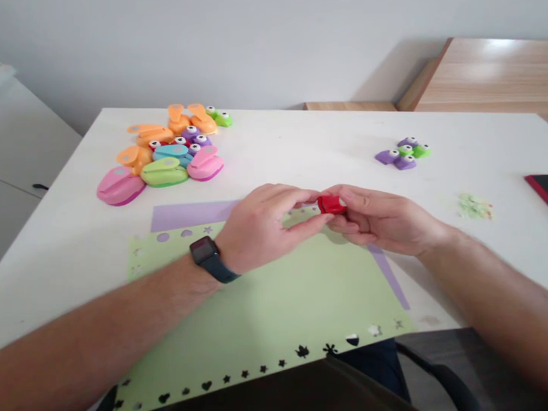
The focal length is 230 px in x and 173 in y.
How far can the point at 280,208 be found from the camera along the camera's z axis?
0.229 m

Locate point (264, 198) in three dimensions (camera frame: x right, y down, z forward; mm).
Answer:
(-10, -10, 242)

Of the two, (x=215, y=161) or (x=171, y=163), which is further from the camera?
(x=215, y=161)

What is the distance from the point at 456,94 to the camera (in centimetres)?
87.1

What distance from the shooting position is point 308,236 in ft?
0.836

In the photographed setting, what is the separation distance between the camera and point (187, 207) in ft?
1.127

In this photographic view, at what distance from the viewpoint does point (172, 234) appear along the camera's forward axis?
32.3 centimetres

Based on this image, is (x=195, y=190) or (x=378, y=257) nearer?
(x=378, y=257)

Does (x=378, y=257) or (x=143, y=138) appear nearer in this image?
(x=378, y=257)

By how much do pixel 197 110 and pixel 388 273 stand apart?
445 mm

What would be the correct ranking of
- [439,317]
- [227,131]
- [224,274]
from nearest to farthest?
1. [224,274]
2. [439,317]
3. [227,131]

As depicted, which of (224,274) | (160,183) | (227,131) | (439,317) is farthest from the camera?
(227,131)

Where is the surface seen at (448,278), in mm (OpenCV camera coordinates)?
(187, 103, 257)

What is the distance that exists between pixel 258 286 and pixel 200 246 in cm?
9.5

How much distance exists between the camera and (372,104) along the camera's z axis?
3.149ft

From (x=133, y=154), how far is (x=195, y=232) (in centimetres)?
17.8

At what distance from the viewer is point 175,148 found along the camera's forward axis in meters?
0.343

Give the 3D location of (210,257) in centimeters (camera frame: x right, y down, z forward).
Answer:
(-6.0, 6.4, 23.4)

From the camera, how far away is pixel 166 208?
34.2 centimetres

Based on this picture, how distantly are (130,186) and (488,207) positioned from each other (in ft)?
1.808

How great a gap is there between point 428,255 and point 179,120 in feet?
1.477

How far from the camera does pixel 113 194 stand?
1.086ft

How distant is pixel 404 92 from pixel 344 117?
674 millimetres
